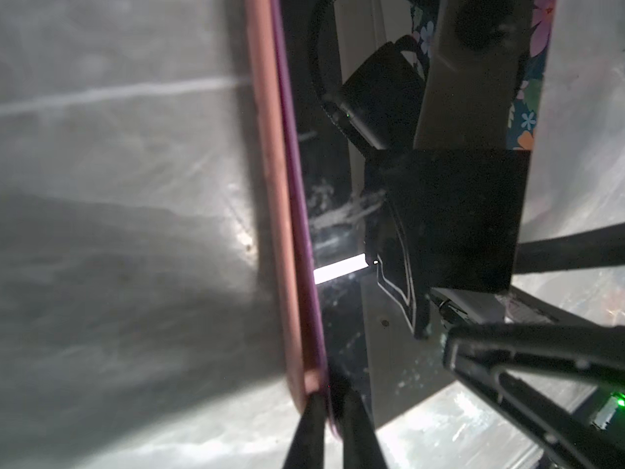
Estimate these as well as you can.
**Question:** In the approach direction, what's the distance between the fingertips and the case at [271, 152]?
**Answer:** 0.008 m more.

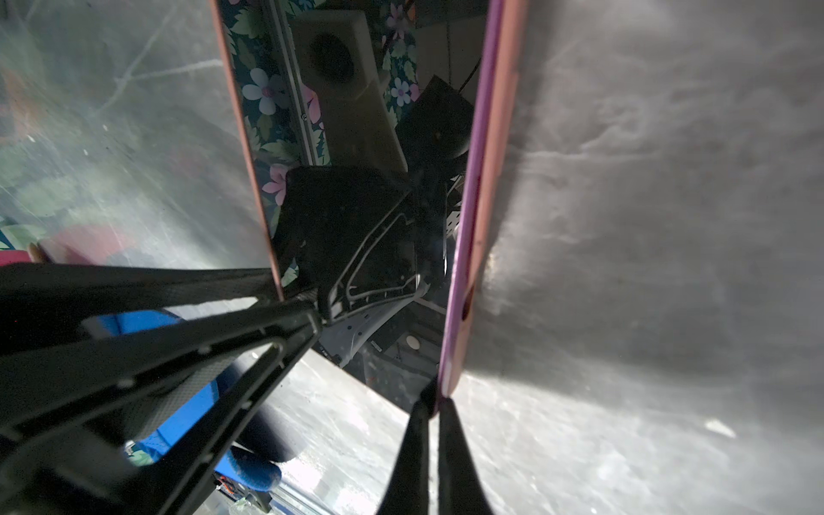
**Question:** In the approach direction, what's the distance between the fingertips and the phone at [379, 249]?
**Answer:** 0.017 m more.

